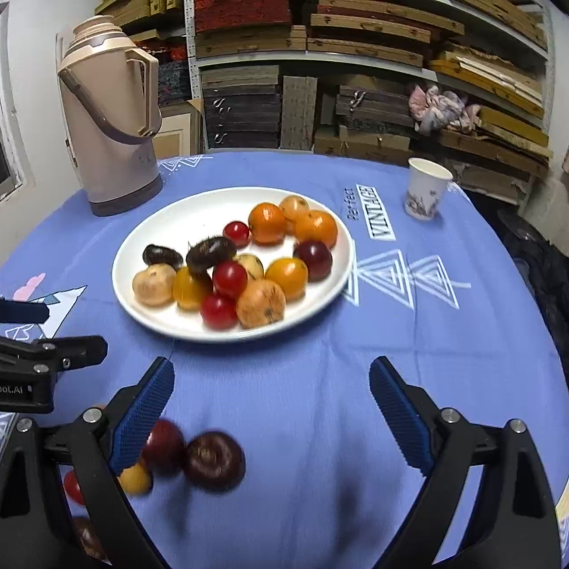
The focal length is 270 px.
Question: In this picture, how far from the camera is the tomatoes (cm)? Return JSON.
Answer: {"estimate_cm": 20.2}

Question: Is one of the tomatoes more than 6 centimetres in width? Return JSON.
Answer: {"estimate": false}

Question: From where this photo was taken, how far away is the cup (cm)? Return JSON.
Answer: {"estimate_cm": 33.1}

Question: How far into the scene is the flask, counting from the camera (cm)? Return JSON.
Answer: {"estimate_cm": 31.4}

